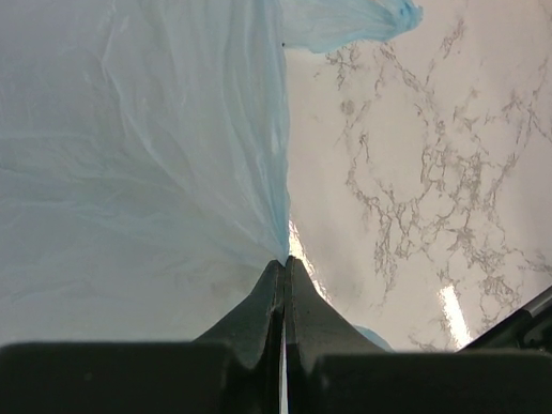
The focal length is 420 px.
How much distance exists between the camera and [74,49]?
0.292m

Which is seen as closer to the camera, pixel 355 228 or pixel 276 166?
pixel 276 166

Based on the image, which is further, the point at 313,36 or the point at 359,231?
the point at 359,231

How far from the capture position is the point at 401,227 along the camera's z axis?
0.386m

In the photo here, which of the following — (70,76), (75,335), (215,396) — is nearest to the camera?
(215,396)

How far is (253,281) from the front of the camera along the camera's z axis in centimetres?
34.5

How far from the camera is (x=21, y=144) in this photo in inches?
11.47

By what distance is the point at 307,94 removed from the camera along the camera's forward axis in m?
0.340

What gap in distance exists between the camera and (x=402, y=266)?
1.288 ft

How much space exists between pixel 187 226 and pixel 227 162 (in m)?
0.058

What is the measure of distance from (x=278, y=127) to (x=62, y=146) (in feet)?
0.520

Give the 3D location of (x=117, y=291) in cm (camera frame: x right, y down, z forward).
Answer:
(-12.1, 6.5, 32.2)

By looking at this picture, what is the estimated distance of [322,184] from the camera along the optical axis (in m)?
0.355

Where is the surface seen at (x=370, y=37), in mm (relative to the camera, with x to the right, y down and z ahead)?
(79, -141, 347)

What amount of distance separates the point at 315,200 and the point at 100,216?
16.9 cm

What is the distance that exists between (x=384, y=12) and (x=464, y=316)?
1.002ft

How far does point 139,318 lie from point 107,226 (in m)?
0.076

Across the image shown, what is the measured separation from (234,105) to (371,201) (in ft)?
0.478

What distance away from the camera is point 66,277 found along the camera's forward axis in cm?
31.1

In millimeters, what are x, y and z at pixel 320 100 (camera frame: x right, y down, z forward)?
(36, -87, 343)

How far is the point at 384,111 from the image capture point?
36.3cm

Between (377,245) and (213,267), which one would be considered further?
(377,245)

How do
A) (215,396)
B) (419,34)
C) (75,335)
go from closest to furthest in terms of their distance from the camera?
(215,396), (75,335), (419,34)
